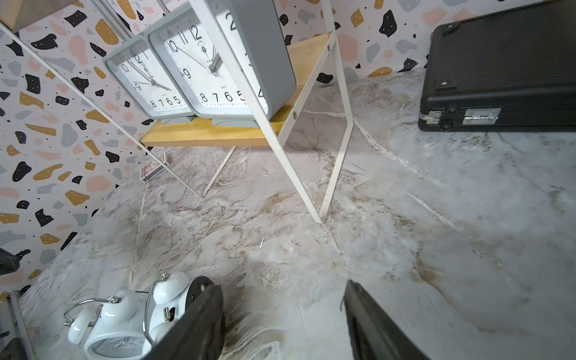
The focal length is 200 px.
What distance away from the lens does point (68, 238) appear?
2.048ft

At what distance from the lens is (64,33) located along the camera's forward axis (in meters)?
0.587

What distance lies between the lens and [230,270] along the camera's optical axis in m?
0.314

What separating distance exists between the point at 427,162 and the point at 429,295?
0.166 meters

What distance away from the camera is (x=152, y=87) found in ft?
0.972

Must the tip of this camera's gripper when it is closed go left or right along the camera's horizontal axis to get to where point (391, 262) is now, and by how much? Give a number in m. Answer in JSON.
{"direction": "right", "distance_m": 0.124}

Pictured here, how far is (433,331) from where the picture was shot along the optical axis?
188 millimetres

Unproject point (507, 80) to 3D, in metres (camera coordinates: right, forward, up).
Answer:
(0.272, 0.244, 0.111)

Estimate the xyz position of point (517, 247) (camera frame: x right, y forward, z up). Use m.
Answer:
(0.231, 0.199, -0.063)

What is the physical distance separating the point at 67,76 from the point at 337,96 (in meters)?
0.789

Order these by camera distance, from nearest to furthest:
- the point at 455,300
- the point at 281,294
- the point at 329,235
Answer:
the point at 455,300, the point at 281,294, the point at 329,235

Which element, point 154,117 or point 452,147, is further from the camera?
point 154,117

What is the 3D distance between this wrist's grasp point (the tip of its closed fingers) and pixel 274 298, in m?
0.194

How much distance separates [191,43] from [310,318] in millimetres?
301

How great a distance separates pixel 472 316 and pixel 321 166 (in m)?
0.250

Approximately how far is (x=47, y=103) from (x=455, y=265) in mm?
968

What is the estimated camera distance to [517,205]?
0.218m

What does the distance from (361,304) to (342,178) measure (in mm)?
262

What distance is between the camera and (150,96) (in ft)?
1.031

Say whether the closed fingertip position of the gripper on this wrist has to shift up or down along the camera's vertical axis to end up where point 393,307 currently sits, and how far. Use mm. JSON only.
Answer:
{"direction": "down", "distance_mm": 74}

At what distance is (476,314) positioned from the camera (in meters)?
0.184

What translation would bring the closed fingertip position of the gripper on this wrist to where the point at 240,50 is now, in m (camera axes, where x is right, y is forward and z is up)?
(-0.033, 0.056, 0.140)

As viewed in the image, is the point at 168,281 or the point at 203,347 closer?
the point at 203,347

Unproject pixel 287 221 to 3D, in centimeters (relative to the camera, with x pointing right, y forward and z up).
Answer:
(0.5, 32.4, -6.4)

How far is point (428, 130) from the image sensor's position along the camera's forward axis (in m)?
0.312

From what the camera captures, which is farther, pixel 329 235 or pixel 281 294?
pixel 329 235

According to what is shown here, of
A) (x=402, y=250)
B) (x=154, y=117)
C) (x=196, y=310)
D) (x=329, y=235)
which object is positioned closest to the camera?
(x=196, y=310)
